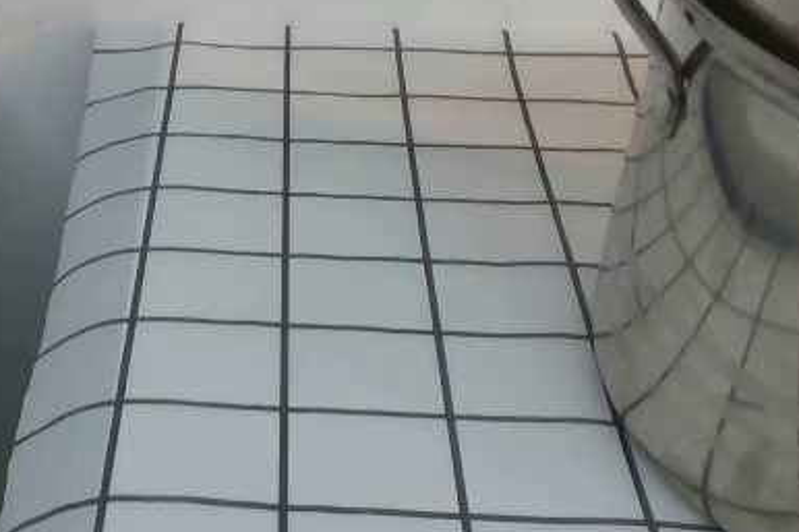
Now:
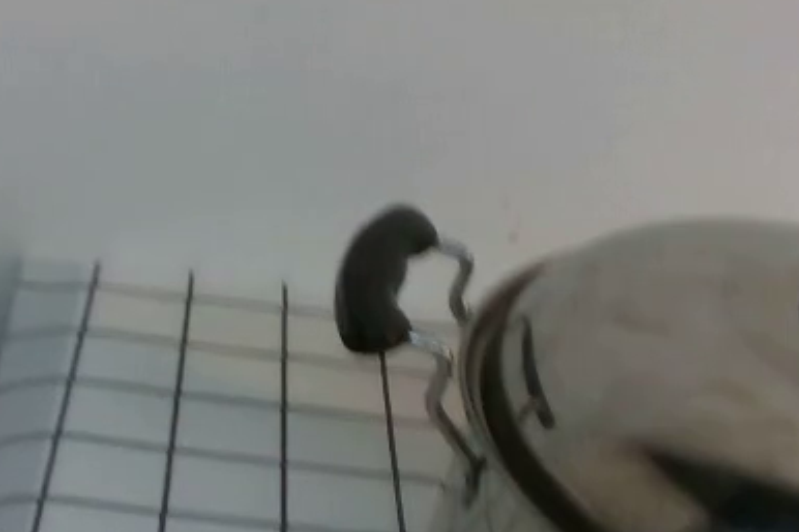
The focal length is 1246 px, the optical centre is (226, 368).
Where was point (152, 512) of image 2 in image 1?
[271, 255]
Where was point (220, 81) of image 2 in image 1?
out of view
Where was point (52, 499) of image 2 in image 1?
[156, 250]
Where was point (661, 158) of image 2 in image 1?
out of view
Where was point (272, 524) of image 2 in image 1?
[412, 259]
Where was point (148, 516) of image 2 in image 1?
[267, 259]
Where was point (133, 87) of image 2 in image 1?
out of view
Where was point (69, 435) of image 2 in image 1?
[168, 188]
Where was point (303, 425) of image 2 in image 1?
[435, 159]
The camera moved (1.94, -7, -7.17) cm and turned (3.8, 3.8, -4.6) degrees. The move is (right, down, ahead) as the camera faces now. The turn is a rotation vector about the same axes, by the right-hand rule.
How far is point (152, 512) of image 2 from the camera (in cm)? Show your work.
Match in image 1: (271, 255)
Lens distortion: small
Without the rotation = (271, 255) rotated by (-3.8, -3.8, 4.6) degrees = (194, 339)
Parallax in y = 339 − 512 = -173 px
Pixels from centre = 339 − 368 = -29 px
Depth = (focal length × move down − pixels from centre × move ahead) ÷ parallax = (1246 × (-7) − (-29) × (-7.17)) ÷ (-173) = (-8722 − 207.93) ÷ (-173) = -8929.93 ÷ (-173) = 51.6 cm
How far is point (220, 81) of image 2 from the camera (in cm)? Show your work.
Match in image 1: out of view, so can't triangulate
Depth by eye ≈ 60.0 cm
